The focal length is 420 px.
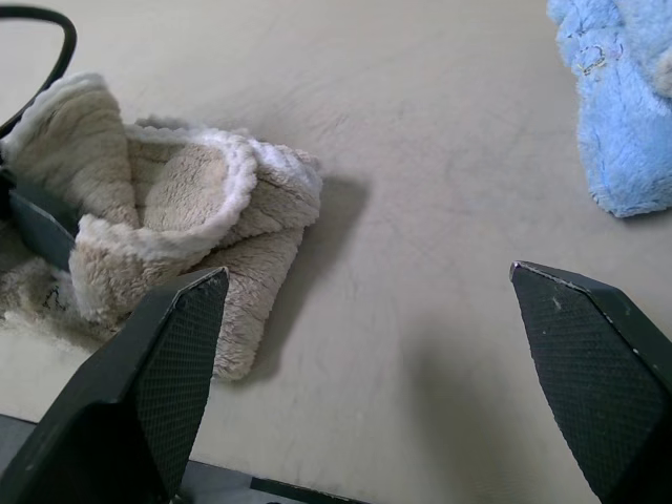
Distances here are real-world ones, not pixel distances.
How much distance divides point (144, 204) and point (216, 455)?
103mm

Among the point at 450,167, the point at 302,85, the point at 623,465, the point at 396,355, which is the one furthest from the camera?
the point at 302,85

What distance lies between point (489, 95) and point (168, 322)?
0.701 feet

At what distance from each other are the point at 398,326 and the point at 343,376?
27mm

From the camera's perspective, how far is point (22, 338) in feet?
0.643

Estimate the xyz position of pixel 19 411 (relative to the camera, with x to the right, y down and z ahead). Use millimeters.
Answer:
(-133, 68, 174)

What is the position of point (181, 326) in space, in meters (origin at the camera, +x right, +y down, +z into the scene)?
(-0.026, 0.013, 0.072)

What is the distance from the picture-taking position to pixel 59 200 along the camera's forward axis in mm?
159

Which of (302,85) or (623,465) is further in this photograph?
(302,85)

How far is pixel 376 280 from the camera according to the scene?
0.167 metres

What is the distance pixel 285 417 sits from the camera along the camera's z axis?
0.144m

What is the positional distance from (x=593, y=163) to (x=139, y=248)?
0.580ft

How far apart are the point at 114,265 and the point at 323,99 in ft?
0.564

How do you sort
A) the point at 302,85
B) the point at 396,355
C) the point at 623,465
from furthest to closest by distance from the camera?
the point at 302,85 > the point at 396,355 > the point at 623,465

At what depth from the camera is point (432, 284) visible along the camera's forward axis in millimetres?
161

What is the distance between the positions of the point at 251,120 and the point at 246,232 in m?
0.130

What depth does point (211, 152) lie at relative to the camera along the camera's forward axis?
0.551ft

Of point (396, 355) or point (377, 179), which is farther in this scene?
point (377, 179)

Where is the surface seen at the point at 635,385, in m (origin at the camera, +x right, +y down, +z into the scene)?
(0.045, 0.020, 0.060)

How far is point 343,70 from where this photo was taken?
0.270 metres

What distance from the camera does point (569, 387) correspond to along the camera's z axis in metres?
0.077

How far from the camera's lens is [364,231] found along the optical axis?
0.185 meters

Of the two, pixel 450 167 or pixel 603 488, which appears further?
pixel 450 167
